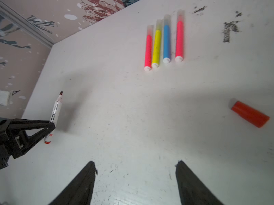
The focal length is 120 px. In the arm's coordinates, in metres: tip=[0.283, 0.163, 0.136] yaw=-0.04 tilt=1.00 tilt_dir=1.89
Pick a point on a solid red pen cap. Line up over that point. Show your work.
Solid red pen cap: pixel (249, 113)
Going straight down, the gripper lands at: (170, 162)
Error right in the picture ≈ 0.119 m
Error up in the picture ≈ 0.056 m
Picture right, in the arm's axes = (cos(yaw), sin(yaw)) = (cos(-0.04), sin(-0.04)) = (0.999, -0.040)
Picture up, in the arm's axes = (-sin(yaw), cos(yaw)) = (0.040, 0.999)
Move = error right * picture right + error up * picture up = 0.119 * (0.999, -0.040) + 0.056 * (0.040, 0.999) = (0.121, 0.051) m
New position = tip + move = (0.283, 0.163) + (0.121, 0.051) = (0.404, 0.214) m
Distance to move = sqrt(0.121^2 + 0.051^2) = 0.131 m
Lined up before the move (within 0.02 m)? 0.131 >= 0.02, so no
